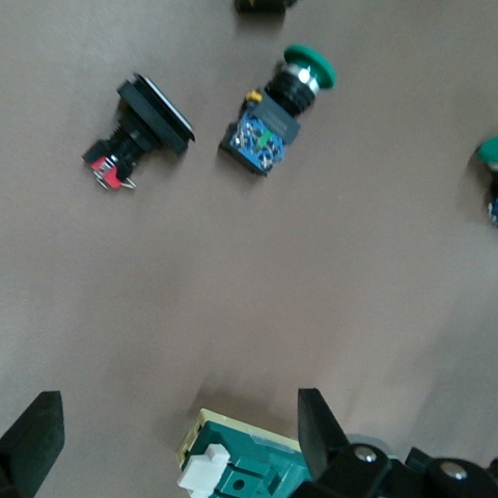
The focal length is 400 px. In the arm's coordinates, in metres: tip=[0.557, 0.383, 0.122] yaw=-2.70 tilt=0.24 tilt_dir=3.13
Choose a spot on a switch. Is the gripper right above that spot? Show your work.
Switch: at (237, 466)
Where the gripper would land: (152, 299)
Gap right in the picture ~ 0.049 m
Gap up in the picture ~ -0.110 m
Picture right, in the arm's axes = (cos(yaw), sin(yaw)) = (cos(-2.70), sin(-2.70)) = (-0.904, -0.427)
Picture up, in the arm's axes = (-sin(yaw), cos(yaw)) = (0.427, -0.904)
Move = gap right * picture right + gap up * picture up = 0.049 * (-0.904, -0.427) + (-0.110) * (0.427, -0.904) = (-0.091, 0.079) m
Goal = tip + move = (0.557, 0.383) + (-0.091, 0.079) = (0.466, 0.462) m
Distance to move = sqrt((-0.091)**2 + 0.079**2) = 0.121 m
Lined up (within 0.02 m)? 0.121 >= 0.02, so no
